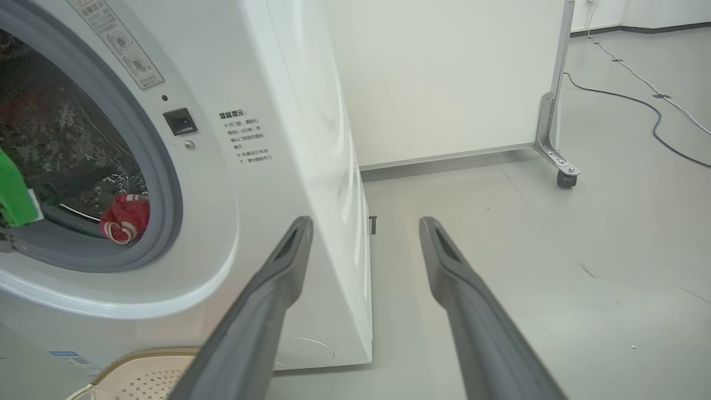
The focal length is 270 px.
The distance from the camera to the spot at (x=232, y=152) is 0.197 m.
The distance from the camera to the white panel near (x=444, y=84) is 0.670 m.
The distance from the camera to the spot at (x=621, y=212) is 0.557 m.
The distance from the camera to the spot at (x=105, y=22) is 0.162 m.
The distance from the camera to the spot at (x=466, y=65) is 0.644 m.
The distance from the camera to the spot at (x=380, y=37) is 0.620 m.
